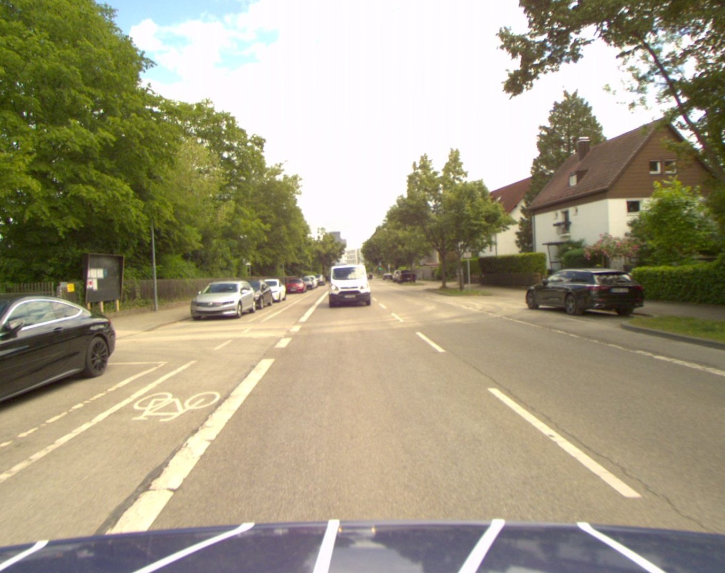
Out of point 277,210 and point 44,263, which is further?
point 277,210

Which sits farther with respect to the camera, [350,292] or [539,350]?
[350,292]

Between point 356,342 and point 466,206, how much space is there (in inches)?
798

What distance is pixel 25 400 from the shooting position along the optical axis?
585 cm

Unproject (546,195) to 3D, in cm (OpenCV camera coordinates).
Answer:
(1513, -753, 4118)

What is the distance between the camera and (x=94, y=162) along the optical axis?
17659 millimetres

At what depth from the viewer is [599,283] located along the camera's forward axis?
48.6 ft

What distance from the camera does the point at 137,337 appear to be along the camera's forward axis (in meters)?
14.1

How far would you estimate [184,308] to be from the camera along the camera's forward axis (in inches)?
929

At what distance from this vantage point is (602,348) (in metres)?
9.79

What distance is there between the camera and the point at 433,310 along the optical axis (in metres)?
19.4

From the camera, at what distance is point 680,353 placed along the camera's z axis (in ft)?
30.0

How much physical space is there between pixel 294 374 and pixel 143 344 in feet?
20.3

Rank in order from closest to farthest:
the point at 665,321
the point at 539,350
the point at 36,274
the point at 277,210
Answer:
the point at 539,350
the point at 665,321
the point at 36,274
the point at 277,210

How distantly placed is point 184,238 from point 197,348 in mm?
13578

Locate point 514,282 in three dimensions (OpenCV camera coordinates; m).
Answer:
(10.22, -0.31, 33.75)

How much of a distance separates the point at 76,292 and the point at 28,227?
147 inches

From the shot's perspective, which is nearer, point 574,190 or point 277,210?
point 574,190

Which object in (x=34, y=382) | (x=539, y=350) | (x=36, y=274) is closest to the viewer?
(x=34, y=382)

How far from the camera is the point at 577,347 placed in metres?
9.84

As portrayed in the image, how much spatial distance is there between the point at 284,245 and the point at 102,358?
46.2 metres

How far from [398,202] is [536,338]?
25434mm

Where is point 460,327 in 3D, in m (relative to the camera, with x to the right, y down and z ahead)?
(2.63, 1.12, 13.47)
